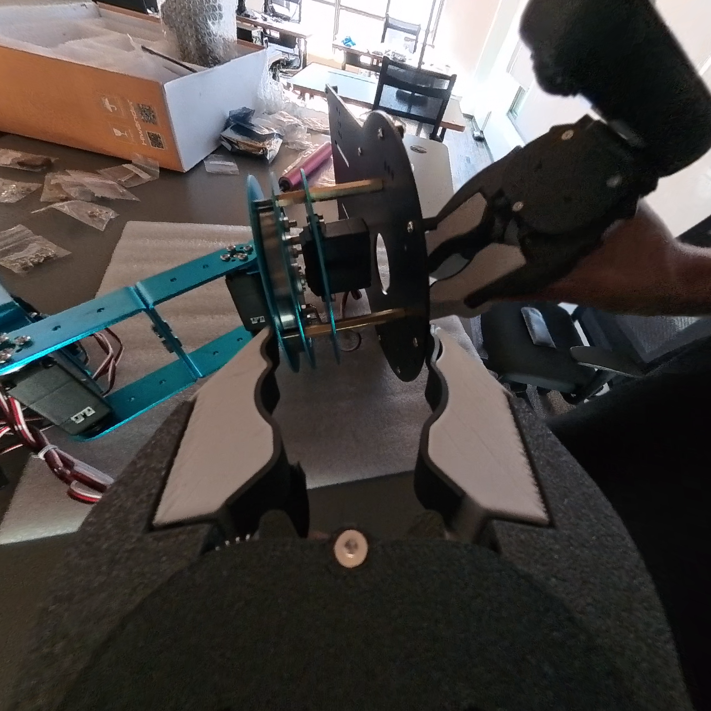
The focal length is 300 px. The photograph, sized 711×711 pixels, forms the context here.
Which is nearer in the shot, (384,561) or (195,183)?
(384,561)

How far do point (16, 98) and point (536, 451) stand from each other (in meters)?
0.588

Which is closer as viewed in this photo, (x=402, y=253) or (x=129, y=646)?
(x=129, y=646)

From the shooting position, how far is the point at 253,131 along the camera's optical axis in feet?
1.450

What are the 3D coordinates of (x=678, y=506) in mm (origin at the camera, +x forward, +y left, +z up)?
(180, -195, -91)

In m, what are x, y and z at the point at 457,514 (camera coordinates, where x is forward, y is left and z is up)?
(0.067, -0.023, -0.036)

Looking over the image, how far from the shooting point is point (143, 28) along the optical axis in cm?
50.1

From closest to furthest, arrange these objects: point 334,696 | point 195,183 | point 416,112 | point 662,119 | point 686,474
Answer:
point 334,696
point 662,119
point 686,474
point 195,183
point 416,112

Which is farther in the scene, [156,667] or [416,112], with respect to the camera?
[416,112]

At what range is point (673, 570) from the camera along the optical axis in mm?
171

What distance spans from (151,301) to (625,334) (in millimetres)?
1523

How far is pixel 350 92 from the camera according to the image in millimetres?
2034

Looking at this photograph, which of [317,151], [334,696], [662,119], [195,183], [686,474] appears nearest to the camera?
[334,696]

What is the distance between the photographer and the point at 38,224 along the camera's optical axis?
0.280 meters

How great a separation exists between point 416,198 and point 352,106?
243.3cm

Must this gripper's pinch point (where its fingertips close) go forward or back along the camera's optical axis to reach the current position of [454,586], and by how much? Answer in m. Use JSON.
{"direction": "back", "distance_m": 0.106}

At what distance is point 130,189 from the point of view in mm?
341

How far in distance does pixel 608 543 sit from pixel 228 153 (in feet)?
1.824

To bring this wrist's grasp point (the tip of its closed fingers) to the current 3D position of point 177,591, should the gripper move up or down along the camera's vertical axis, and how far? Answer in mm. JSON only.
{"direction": "down", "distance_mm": 51}

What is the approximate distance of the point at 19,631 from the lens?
0.422 ft

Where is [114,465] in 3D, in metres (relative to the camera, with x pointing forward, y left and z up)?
(0.170, 0.137, -0.062)

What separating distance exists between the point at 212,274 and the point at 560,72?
0.541 feet

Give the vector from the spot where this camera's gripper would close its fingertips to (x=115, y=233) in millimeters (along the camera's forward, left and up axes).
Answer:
(139, 234, 104)

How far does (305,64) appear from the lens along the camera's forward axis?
11.603 feet

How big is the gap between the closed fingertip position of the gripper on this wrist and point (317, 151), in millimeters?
417

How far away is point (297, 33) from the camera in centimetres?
299.9

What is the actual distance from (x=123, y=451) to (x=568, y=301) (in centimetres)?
31.0
